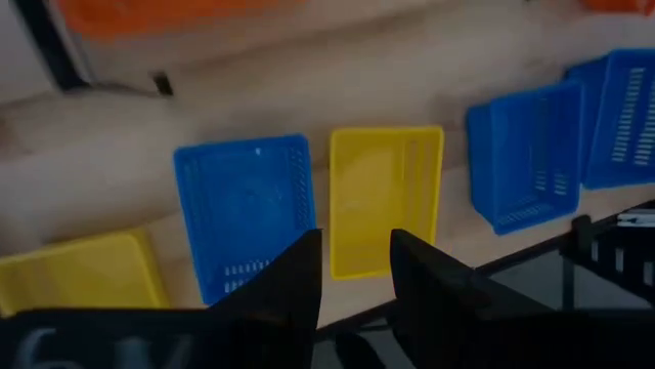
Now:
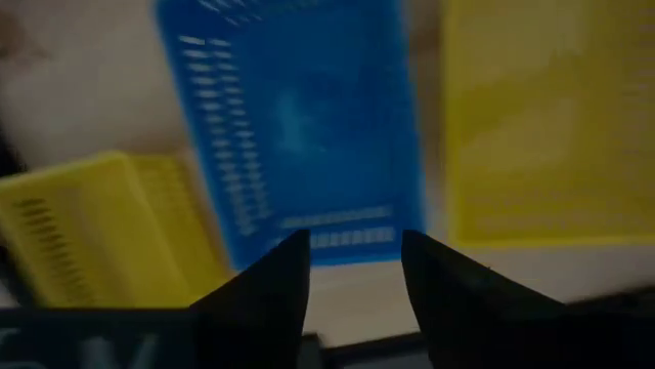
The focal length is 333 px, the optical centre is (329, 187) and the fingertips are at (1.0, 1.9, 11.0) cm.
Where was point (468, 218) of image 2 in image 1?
[340, 265]
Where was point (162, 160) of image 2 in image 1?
[140, 234]
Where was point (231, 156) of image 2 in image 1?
[201, 229]
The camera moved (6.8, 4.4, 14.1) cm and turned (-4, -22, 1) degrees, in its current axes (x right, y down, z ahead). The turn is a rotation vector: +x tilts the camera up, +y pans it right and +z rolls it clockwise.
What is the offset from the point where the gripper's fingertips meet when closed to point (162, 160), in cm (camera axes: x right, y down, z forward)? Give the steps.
Match in image 1: (140, 234)
Lens distortion: small
Corrected for the turn = (140, 234) rotated by (4, 22, -1) degrees = (286, 208)
Parallax in x = 286 - 162 = 124 px
Pixels from centre = 286 - 329 = -43 px
Depth = (focal length * move right - pixels from centre * move ahead) / parallax = (333 * 6.8 - (-43) * 14.1) / 124 = (2264.4 - (-606.3)) / 124 = 2870.7 / 124 = 23.2 cm
Right of the camera = (x - centre x) * depth / focal length = (162 - 329) * 23.2 / 333 = -11.6 cm
Down from the camera = (y - centre y) * depth / focal length = (160 - 187) * 23.2 / 333 = -1.9 cm
Offset = (right, down, depth) - fingertips = (-11.6, -1.9, 23.2) - (1.0, 1.9, 11.0) = (-12.6, -3.8, 12.2) cm
Would closing now pinch that exact spot? no
